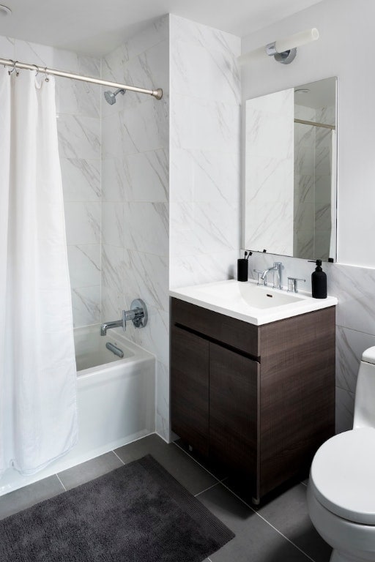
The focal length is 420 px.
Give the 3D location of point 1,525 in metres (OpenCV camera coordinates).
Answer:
(-0.81, 1.06, 1.82)

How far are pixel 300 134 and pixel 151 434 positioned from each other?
1.93 meters

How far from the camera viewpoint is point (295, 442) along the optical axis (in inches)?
78.9

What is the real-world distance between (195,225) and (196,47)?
3.17 ft

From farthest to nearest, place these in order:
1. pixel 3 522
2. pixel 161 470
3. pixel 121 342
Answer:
pixel 121 342
pixel 161 470
pixel 3 522

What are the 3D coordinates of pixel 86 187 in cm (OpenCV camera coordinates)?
(-71, -66, 296)

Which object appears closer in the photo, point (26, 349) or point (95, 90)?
point (26, 349)

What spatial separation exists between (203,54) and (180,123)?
0.43 m

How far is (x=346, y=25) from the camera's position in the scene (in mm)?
1962

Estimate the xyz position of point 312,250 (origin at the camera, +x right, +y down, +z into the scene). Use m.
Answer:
(0.66, -0.16, 2.21)

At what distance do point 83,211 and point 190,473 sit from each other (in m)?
1.85

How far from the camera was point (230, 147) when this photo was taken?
253cm

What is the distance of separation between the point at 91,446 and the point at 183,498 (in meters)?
0.63

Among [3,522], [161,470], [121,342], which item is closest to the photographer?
[3,522]

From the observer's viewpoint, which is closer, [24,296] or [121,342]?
[24,296]

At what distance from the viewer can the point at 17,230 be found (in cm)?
183

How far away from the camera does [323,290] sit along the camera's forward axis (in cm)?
208

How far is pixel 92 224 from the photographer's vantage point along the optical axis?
302 cm

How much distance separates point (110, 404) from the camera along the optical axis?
239 centimetres

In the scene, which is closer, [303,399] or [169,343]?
[303,399]

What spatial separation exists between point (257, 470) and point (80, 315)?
5.63 ft

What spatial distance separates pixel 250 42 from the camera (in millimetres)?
2461

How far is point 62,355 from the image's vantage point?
2010 millimetres
